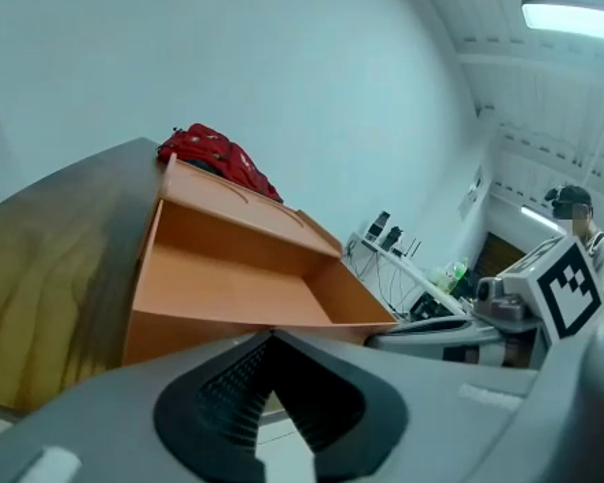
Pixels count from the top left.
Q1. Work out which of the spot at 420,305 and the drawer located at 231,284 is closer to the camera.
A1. drawer located at 231,284

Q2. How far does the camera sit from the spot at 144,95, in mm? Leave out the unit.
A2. 569

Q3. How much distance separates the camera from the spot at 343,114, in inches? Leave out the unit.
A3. 42.8

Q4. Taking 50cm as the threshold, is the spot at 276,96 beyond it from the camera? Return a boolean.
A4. true

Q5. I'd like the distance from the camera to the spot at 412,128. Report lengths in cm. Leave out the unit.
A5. 143.1

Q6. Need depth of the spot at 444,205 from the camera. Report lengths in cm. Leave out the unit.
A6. 212.2

